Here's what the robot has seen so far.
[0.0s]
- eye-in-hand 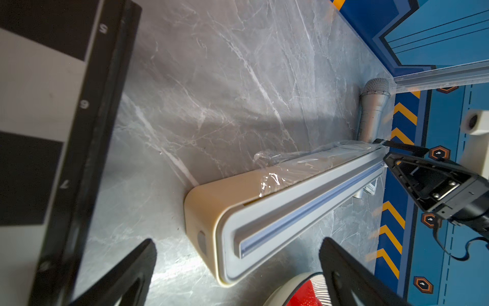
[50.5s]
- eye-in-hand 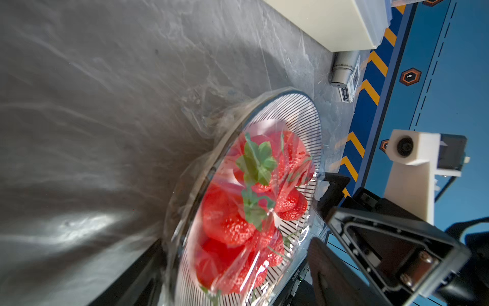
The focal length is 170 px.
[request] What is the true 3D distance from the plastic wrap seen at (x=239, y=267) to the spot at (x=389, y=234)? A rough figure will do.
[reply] Approximately 12 cm.
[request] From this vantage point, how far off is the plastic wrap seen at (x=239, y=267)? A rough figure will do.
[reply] Approximately 11 cm.
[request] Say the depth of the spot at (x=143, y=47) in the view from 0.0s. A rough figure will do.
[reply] Approximately 12 cm.
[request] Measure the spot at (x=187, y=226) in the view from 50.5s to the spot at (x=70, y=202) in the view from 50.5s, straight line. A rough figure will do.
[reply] Approximately 5 cm.
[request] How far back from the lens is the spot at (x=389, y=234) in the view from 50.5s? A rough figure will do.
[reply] Approximately 14 cm.
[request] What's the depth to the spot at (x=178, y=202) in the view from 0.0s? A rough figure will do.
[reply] Approximately 15 cm.
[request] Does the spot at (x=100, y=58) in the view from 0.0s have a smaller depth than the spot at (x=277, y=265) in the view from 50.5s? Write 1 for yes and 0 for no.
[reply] 1
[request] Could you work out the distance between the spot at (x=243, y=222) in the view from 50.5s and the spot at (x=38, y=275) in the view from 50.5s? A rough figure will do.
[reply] Approximately 9 cm.
